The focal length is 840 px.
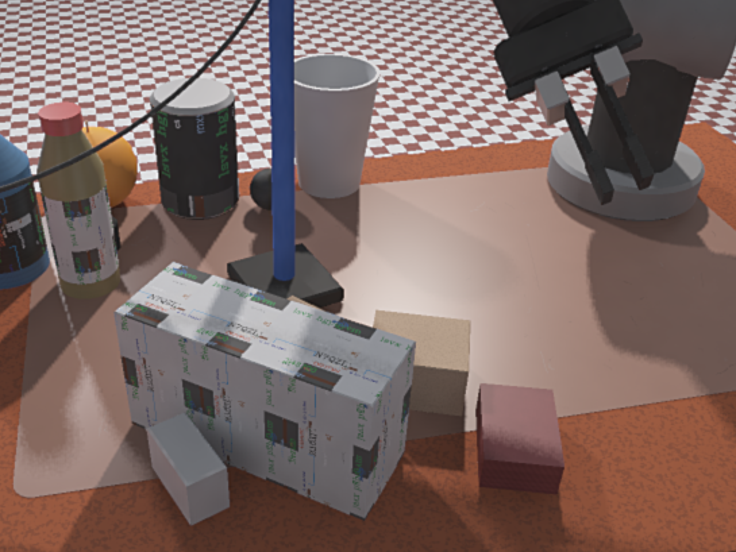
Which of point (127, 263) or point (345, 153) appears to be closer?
point (127, 263)

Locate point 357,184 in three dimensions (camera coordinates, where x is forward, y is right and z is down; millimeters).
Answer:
(819, -11, -89)

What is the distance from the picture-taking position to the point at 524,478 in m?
0.519

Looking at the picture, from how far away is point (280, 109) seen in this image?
58.7 cm

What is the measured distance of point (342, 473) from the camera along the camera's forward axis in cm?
48.4

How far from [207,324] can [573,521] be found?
0.816 ft

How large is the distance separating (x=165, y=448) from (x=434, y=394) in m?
0.183

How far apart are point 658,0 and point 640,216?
0.627 feet

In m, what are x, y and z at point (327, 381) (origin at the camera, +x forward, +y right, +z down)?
(0.458, -0.022, 0.058)

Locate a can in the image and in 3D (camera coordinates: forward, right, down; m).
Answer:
(196, 149), at (0.722, -0.148, -0.110)

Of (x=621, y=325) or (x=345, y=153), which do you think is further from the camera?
(x=345, y=153)

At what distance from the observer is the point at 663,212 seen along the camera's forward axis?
795 millimetres

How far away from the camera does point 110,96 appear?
256.8 cm

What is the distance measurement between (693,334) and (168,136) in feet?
1.499

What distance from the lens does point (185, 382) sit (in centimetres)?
50.4

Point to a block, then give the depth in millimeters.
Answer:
[188, 468], 476 millimeters

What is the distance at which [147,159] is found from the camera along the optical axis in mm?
2243

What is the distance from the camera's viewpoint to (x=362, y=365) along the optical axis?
470mm

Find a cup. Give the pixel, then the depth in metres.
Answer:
(332, 122), 0.755 metres

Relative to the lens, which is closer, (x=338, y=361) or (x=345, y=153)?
(x=338, y=361)
